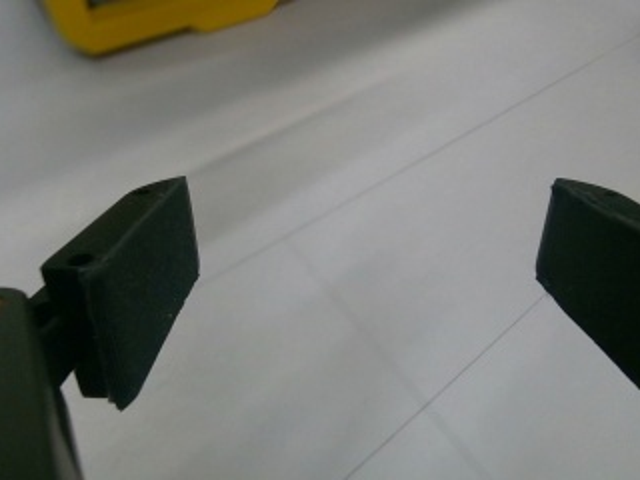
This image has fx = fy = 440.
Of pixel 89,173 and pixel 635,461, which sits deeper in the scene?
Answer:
pixel 89,173
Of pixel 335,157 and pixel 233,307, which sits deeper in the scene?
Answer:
pixel 335,157
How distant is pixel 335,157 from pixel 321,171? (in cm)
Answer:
1.3cm
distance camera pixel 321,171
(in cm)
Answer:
22.4cm
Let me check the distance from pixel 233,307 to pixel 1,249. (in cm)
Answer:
10.1cm
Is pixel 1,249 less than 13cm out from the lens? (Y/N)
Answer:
N
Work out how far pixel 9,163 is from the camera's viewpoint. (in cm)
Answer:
21.2cm
